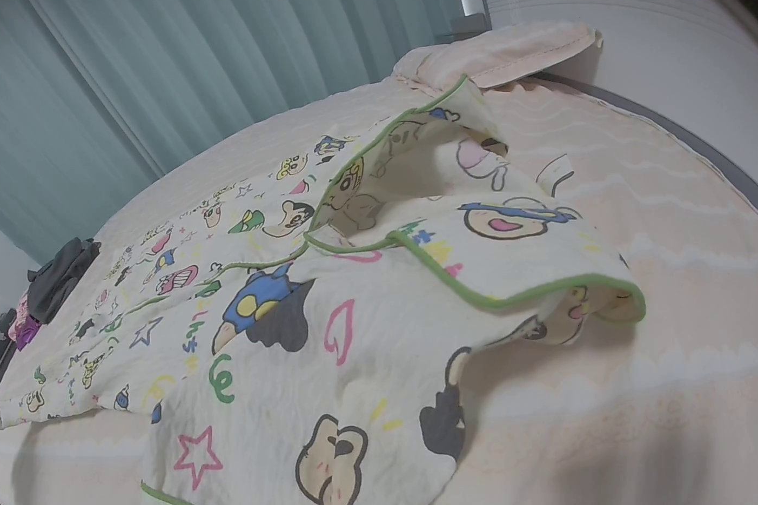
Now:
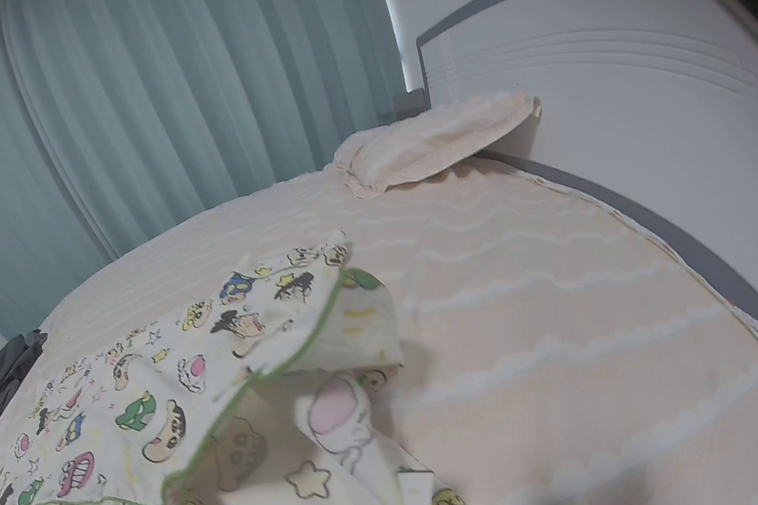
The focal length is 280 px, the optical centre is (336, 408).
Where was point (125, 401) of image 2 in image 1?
[225, 227]
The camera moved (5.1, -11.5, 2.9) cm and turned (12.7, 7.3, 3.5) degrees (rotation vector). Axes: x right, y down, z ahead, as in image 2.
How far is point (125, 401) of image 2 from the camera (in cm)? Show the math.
In image 1: (225, 227)
Lens distortion: too large to triangulate
Depth ≈ 23.6 cm
